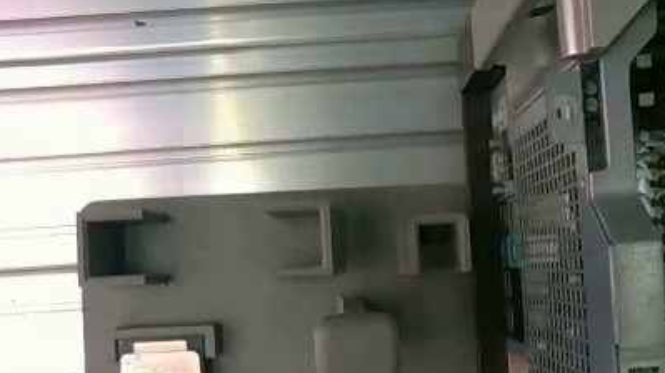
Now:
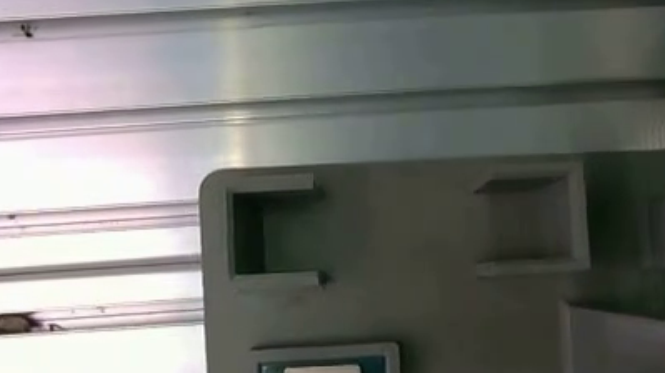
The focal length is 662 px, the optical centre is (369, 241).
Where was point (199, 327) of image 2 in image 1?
[79, 313]
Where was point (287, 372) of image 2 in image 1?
[135, 345]
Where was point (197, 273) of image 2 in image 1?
[76, 276]
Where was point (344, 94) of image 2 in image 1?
[186, 145]
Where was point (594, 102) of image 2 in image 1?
[370, 150]
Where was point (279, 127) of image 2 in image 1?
[139, 170]
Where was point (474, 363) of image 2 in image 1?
[276, 341]
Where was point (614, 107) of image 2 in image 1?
[384, 154]
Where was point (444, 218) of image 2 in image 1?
[254, 236]
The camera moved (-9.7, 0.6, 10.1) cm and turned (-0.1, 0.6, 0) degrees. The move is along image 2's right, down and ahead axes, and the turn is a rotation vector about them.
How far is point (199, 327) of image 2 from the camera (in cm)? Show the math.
Match in image 1: (79, 313)
Lens distortion: small
Without the rotation = (79, 313) rotated by (0.1, -0.6, 0) degrees = (71, 312)
Disparity in x = 71 − 199 = -128 px
Pixels from centre = 71 − 369 = -298 px
Depth = (focal length × move right − pixels from centre × move ahead) / disparity = (662 × (-9.7) − (-298) × 10.1) / (-128) = (-6421.4 − (-3009.8)) / (-128) = -3411.6 / (-128) = 26.7 cm
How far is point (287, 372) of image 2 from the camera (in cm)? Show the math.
Match in image 1: (135, 345)
Lens distortion: small
Without the rotation = (135, 345) rotated by (0.1, -0.6, 0) degrees = (127, 344)
Disparity in x = 127 − 287 = -160 px
Pixels from centre = 127 − 369 = -242 px
Depth = (focal length × move right − pixels from centre × move ahead) / disparity = (662 × (-9.7) − (-242) × 10.1) / (-160) = (-6421.4 − (-2444.2)) / (-160) = -3977.2 / (-160) = 24.9 cm
